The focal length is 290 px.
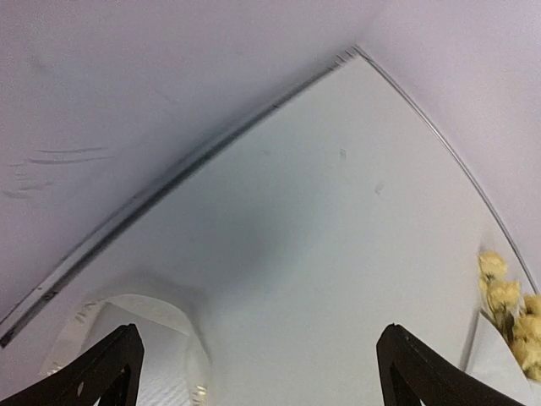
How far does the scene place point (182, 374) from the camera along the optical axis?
21.0 cm

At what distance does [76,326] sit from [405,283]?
0.35m

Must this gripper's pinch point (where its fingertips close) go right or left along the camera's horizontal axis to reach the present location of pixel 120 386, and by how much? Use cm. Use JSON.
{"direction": "left", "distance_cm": 4.9}

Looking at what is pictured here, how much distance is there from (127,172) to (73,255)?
9.5 cm

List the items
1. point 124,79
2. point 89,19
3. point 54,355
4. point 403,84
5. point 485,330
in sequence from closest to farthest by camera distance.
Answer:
point 89,19
point 124,79
point 54,355
point 485,330
point 403,84

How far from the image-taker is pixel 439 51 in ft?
1.14

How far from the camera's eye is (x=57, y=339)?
0.606 feet

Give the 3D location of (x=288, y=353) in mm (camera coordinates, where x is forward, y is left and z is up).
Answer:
(243, -24, -146)

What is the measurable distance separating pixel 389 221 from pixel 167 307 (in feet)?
0.86

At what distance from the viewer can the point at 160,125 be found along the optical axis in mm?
191

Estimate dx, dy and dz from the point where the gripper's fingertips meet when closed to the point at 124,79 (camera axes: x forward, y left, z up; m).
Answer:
(0.030, 0.069, 0.111)

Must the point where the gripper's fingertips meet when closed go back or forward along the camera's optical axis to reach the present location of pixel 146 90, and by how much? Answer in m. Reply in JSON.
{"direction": "forward", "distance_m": 0.053}

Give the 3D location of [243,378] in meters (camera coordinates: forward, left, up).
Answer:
(0.224, 0.017, -0.162)

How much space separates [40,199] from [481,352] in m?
0.52

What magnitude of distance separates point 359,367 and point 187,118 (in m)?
0.29

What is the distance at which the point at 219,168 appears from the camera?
28.2 cm

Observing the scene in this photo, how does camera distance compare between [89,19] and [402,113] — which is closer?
[89,19]

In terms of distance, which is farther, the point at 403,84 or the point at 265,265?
the point at 403,84

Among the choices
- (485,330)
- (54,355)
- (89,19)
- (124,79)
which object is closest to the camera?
(89,19)

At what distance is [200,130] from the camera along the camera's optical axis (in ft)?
0.84

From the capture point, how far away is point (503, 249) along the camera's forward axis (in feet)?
1.31

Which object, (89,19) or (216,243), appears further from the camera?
(216,243)

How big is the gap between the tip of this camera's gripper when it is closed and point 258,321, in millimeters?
164

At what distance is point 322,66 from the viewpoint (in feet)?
1.25

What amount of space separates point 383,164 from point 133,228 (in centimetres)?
30.4

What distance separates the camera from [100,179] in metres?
0.18

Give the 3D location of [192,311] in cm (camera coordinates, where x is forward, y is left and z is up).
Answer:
(23.2, 6.2, -9.9)
